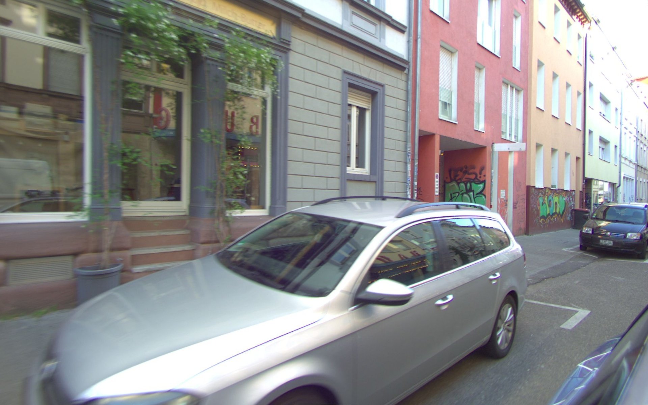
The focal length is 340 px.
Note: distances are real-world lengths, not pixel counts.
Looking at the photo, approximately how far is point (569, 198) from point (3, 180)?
20.7m

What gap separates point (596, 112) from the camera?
2005 cm

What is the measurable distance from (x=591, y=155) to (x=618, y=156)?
9.23 m

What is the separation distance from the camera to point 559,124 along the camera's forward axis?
15.6m

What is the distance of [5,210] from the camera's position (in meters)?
3.94

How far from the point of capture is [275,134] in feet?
19.9

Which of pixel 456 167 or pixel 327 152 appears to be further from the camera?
pixel 456 167

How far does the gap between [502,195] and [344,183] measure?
7.93 m

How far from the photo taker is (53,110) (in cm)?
484

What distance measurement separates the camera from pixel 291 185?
20.3 ft

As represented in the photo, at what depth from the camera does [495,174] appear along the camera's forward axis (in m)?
12.1

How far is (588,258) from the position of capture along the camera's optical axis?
30.2 feet

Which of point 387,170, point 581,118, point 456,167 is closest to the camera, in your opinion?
point 387,170

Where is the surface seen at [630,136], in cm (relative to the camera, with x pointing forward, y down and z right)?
(2875, -516, 2665)

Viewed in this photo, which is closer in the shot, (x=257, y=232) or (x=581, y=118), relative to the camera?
(x=257, y=232)

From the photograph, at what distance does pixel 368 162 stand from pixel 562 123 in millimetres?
13281

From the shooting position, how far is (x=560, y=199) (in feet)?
52.2

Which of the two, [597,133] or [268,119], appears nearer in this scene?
[268,119]

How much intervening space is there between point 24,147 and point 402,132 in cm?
715

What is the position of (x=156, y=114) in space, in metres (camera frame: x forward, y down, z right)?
(9.32, -2.24, -4.55)

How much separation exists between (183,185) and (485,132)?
964 cm

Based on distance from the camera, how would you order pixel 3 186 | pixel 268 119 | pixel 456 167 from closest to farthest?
pixel 3 186 → pixel 268 119 → pixel 456 167

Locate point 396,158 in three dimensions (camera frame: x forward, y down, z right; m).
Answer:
(8.19, -0.94, 1.89)
